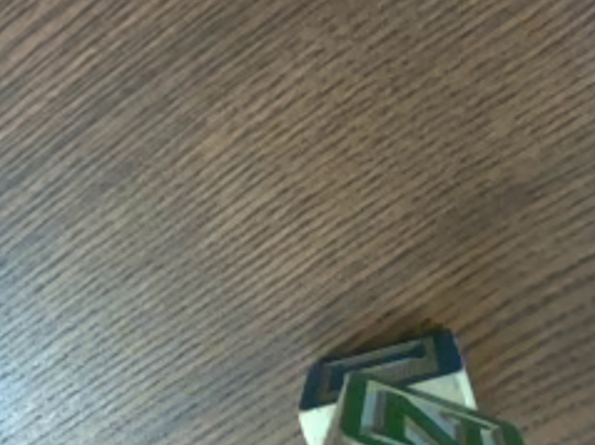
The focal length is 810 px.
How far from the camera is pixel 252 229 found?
165mm

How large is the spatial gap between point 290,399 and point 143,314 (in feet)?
0.117

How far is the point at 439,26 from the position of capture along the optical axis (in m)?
0.157

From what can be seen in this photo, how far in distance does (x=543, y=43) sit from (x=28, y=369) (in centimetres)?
12.5

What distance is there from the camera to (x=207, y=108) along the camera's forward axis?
0.163 metres

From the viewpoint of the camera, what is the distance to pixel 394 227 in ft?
0.532

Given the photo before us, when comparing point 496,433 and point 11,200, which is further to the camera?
point 11,200

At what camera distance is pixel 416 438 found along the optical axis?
115mm

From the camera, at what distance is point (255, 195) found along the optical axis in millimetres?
164

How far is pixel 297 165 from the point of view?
16.3cm

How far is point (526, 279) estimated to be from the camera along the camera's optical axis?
0.527 feet

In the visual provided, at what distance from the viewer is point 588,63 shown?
15.5 cm

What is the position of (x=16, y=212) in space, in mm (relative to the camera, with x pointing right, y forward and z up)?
(-59, 170, 2)

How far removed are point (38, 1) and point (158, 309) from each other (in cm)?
6.7

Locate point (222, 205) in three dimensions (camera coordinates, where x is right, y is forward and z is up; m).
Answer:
(-0.015, 0.165, 0.003)

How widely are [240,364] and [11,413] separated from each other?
0.053m

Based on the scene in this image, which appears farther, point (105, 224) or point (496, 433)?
point (105, 224)

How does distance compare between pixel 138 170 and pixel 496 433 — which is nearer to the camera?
pixel 496 433

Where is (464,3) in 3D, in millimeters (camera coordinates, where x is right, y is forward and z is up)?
(31, 156, 41)

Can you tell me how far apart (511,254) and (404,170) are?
2.7 centimetres

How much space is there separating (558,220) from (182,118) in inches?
3.03
